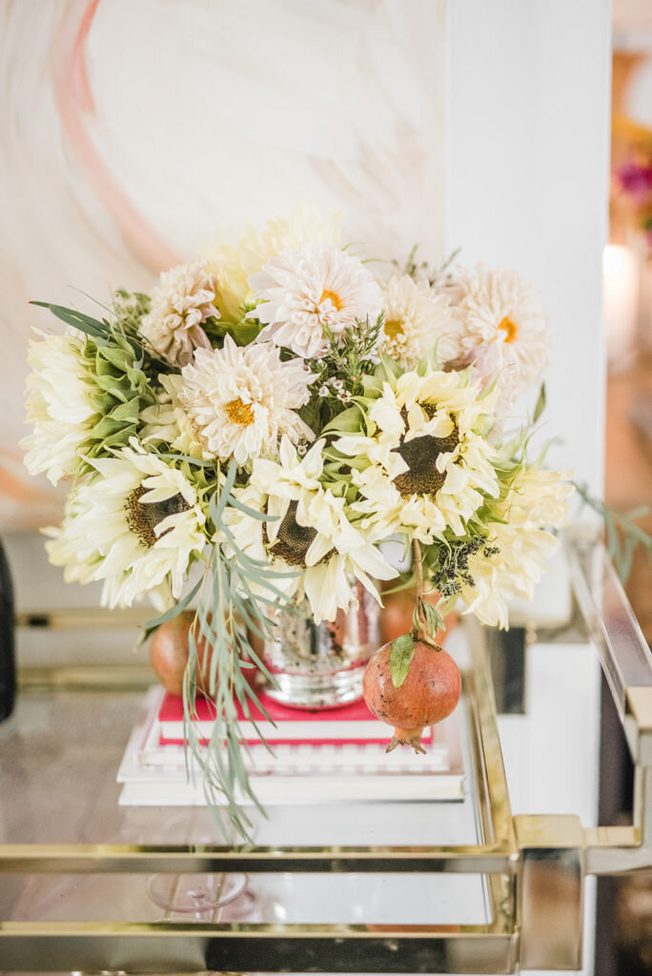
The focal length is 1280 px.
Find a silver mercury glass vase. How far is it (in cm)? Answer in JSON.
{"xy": [322, 655], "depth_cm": 106.7}
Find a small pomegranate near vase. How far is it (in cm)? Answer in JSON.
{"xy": [413, 671], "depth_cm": 93.0}
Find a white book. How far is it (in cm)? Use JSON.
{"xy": [295, 770], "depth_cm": 104.5}
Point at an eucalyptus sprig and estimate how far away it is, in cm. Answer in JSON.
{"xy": [231, 658], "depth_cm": 84.9}
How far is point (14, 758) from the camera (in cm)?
113.2
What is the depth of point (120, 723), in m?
1.193
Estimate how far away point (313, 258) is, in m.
0.910
